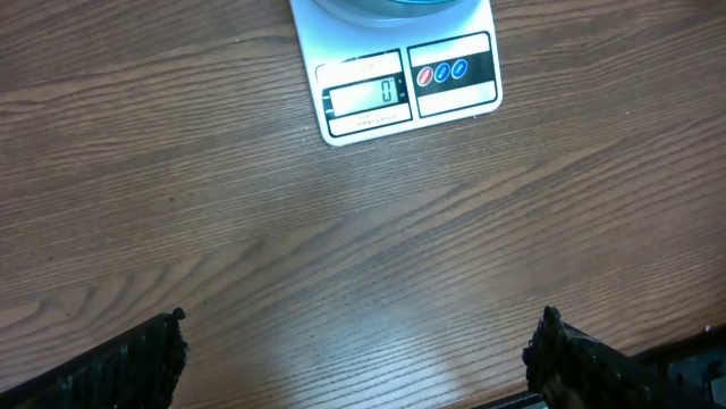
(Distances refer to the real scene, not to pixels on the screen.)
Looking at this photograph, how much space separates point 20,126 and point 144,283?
15.3 centimetres

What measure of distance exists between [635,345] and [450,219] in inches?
8.88

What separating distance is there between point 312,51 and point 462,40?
0.12 metres

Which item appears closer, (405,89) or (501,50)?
(405,89)

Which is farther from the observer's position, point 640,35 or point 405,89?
point 640,35

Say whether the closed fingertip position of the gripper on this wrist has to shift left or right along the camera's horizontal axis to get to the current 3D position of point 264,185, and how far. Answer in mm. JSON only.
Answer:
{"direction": "left", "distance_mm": 82}

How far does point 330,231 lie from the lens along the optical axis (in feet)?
1.03

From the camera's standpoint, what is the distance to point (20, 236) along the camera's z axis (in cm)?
29.1

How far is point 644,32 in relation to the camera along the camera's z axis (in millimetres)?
325

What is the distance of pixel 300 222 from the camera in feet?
1.02

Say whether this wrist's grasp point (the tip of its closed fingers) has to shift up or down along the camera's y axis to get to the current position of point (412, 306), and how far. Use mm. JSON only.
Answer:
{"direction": "down", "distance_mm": 56}

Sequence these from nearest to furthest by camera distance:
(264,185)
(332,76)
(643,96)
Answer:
(332,76), (264,185), (643,96)

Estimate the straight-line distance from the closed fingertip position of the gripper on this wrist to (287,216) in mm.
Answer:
225

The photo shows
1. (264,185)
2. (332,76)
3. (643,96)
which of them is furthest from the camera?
(643,96)

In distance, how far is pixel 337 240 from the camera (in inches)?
12.44

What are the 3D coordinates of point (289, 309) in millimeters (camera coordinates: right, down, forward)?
(-64, 90, 318)

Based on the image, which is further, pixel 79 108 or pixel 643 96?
pixel 643 96

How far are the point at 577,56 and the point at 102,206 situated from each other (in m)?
0.42

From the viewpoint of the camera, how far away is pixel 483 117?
318 mm

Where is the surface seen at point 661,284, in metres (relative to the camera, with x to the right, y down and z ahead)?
(0.285, 0.076, 0.349)

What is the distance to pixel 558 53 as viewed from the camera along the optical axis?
320mm

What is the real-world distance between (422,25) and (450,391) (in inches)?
12.53

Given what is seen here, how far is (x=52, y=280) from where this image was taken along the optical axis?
0.30 meters

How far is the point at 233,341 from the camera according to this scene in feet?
1.03

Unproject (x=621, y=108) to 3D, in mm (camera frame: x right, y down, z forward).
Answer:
(232, -87, 330)

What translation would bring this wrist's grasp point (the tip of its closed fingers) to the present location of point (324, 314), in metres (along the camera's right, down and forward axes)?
(-0.033, 0.061, 0.226)
